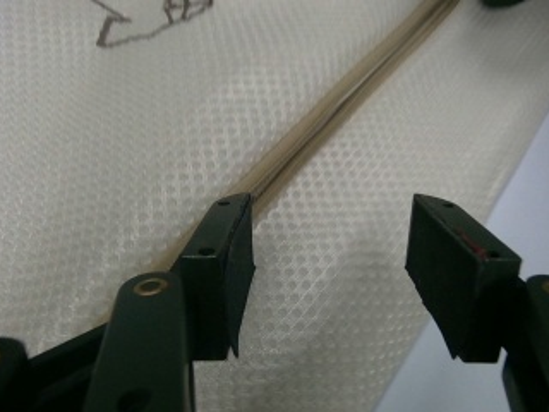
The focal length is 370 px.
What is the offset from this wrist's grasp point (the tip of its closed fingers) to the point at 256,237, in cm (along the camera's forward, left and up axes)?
(0.5, 2.2, -0.2)

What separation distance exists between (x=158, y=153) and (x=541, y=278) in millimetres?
118

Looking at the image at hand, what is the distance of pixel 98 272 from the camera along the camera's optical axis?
11.1 cm

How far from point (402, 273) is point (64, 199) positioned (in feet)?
0.395

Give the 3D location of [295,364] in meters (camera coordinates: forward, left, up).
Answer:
(0.119, -0.007, -0.051)

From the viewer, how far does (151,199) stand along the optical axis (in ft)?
0.404

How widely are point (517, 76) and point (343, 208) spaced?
128mm

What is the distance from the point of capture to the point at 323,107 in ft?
0.495

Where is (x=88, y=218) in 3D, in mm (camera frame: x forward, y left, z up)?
(127, 62, -4)

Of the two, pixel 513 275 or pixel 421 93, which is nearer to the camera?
pixel 513 275

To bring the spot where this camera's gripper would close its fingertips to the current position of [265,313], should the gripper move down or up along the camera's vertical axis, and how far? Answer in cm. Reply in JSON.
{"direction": "down", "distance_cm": 2.5}

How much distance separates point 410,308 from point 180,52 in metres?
0.133

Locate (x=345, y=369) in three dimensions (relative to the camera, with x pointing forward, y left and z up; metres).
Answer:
(0.122, -0.024, -0.054)

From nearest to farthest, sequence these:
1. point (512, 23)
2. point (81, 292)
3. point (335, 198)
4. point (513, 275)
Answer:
1. point (513, 275)
2. point (81, 292)
3. point (335, 198)
4. point (512, 23)

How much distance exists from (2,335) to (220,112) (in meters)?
0.093

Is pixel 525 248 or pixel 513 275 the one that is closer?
pixel 513 275

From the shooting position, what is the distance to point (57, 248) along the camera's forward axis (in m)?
0.124

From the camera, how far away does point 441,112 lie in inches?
6.65

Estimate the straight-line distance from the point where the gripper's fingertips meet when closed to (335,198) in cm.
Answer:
3.0

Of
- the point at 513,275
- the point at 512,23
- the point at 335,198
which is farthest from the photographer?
the point at 512,23

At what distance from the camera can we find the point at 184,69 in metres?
0.149

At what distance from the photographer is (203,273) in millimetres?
69

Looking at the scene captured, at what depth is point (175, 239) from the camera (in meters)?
0.108

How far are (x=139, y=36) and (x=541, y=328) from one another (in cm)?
16.5

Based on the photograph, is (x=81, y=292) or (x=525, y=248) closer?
(x=81, y=292)

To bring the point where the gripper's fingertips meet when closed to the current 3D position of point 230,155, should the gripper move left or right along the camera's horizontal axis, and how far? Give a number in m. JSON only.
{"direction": "left", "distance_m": 0.032}

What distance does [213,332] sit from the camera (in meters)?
0.070
